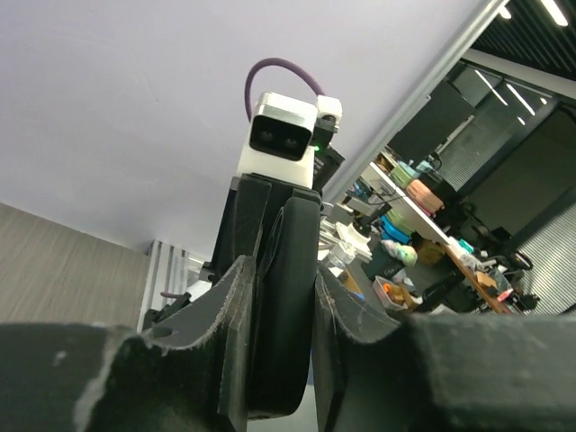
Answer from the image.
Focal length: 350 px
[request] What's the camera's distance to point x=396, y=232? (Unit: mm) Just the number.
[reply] 3020
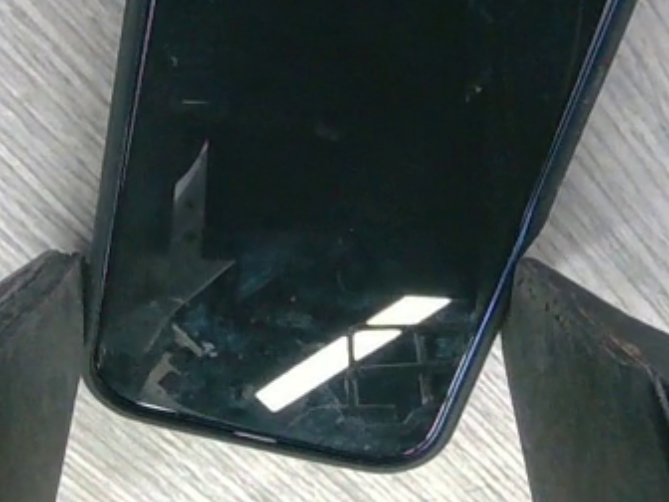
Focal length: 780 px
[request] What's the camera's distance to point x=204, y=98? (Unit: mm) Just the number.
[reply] 120
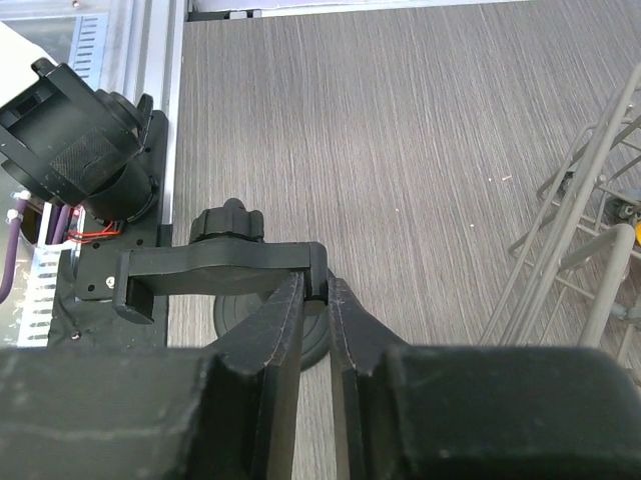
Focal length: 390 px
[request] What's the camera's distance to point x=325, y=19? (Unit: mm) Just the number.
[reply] 470
